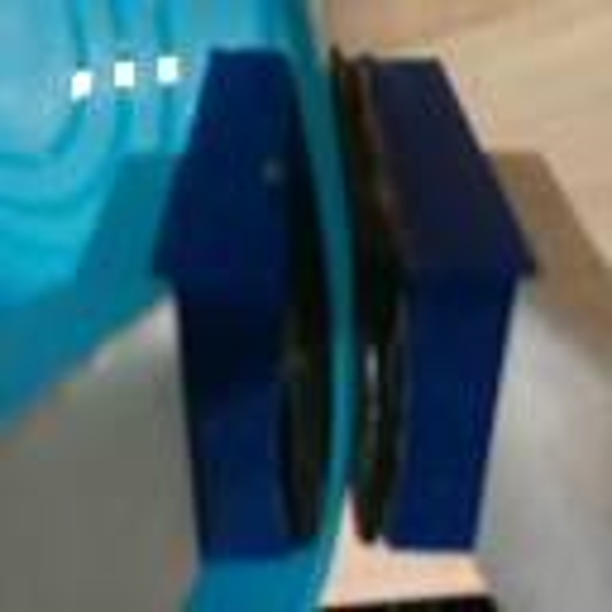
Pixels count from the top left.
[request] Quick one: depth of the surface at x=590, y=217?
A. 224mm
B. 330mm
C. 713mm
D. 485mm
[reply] D. 485mm
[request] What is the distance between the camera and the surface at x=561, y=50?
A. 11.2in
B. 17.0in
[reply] B. 17.0in
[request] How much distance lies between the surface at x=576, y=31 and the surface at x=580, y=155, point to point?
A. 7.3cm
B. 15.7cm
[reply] A. 7.3cm
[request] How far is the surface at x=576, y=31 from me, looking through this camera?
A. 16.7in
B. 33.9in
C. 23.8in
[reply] A. 16.7in
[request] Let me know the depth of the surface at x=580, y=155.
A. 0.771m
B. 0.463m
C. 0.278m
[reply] B. 0.463m
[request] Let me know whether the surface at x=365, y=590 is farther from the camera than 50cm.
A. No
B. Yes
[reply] B. Yes
